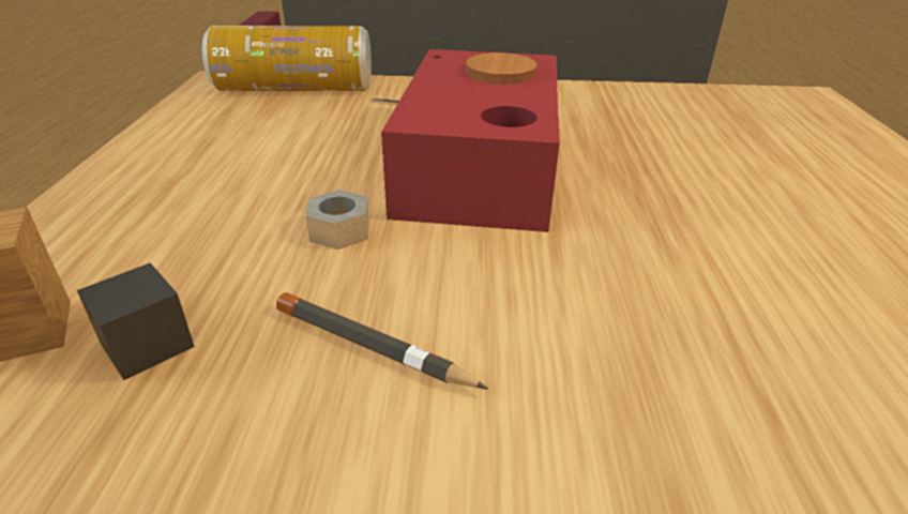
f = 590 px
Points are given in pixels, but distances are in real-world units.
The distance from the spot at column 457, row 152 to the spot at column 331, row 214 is 8 cm.
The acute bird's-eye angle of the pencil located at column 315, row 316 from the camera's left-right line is 30 degrees.
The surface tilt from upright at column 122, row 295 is 90 degrees.
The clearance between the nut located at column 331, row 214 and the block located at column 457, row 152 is 1 cm.
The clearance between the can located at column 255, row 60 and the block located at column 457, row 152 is 7 cm.
